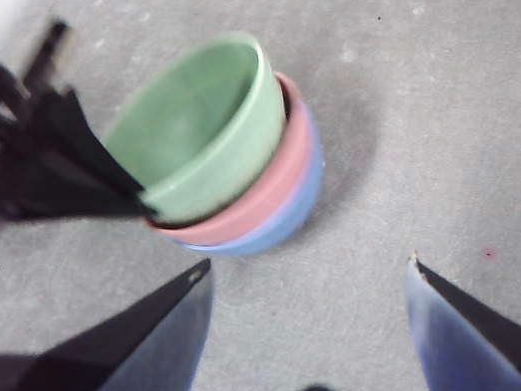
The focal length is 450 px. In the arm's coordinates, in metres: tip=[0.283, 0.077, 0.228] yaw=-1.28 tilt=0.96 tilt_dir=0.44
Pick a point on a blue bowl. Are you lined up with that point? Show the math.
Blue bowl: pixel (287, 219)
Going straight down, the gripper lands at: (373, 389)
Gap right in the image ≈ -0.043 m
Gap up in the image ≈ 0.092 m
Image right, in the arm's axes = (cos(yaw), sin(yaw)) = (cos(-1.28), sin(-1.28)) = (0.287, -0.958)
Image up, in the arm's axes = (-sin(yaw), cos(yaw)) = (0.958, 0.287)
Move = gap right * image right + gap up * image up = -0.043 * (0.287, -0.958) + 0.092 * (0.958, 0.287) = (0.076, 0.068) m
New position = tip + move = (0.283, 0.077) + (0.076, 0.068) = (0.359, 0.145) m
Length of the move = sqrt(0.076^2 + 0.068^2) = 0.102 m
Lined up (within 0.02 m)? 0.102 >= 0.02, so no
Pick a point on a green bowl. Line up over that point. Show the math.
Green bowl: pixel (196, 136)
Going straight down, the gripper lands at: (373, 389)
Gap right in the image ≈ -0.124 m
Gap up in the image ≈ 0.180 m
Image right, in the arm's axes = (cos(yaw), sin(yaw)) = (cos(-1.28), sin(-1.28)) = (0.287, -0.958)
Image up, in the arm's axes = (-sin(yaw), cos(yaw)) = (0.958, 0.287)
Move = gap right * image right + gap up * image up = -0.124 * (0.287, -0.958) + 0.180 * (0.958, 0.287) = (0.137, 0.170) m
New position = tip + move = (0.283, 0.077) + (0.137, 0.170) = (0.420, 0.247) m
Length of the move = sqrt(0.137^2 + 0.170^2) = 0.218 m
Lined up already (within 0.02 m)? 0.218 >= 0.02, so no
